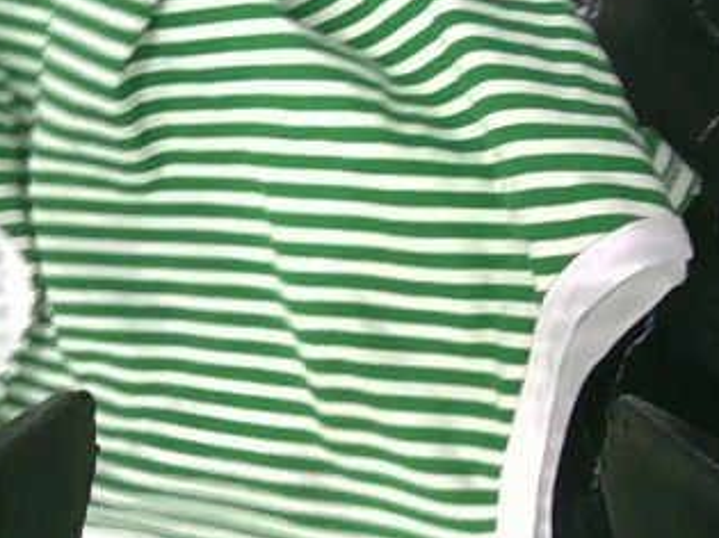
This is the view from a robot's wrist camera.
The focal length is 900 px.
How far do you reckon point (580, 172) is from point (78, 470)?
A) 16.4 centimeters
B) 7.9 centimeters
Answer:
A) 16.4 centimeters
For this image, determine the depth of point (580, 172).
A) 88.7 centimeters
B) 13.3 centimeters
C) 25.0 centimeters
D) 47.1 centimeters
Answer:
C) 25.0 centimeters
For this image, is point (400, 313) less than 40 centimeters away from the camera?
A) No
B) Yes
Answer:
B) Yes
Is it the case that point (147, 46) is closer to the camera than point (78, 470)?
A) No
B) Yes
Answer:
A) No
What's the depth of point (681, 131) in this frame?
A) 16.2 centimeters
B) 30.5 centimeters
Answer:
B) 30.5 centimeters
